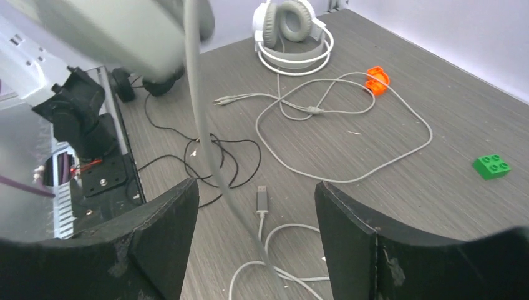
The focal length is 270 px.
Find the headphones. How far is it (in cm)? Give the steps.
Location: (287, 19)
Edge pixels: (254, 38), (332, 38)
Size in pixels = 332 - 254 = 78 px
Physical size ≈ 18.8 cm
Depth = focal length * physical size / size in pixels = 270 * 18.8 / 78 = 65.1 cm
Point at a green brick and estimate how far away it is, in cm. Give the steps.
Location: (489, 165)
Edge pixels: (482, 157), (500, 176)
Size in pixels = sqrt((500 - 482)^2 + (176 - 157)^2) = 26 px
Physical size ≈ 3.9 cm
Depth = focal length * physical size / size in pixels = 270 * 3.9 / 26 = 40.5 cm
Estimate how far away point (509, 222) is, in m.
0.369
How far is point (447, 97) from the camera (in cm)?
54.2
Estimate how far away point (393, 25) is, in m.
0.734
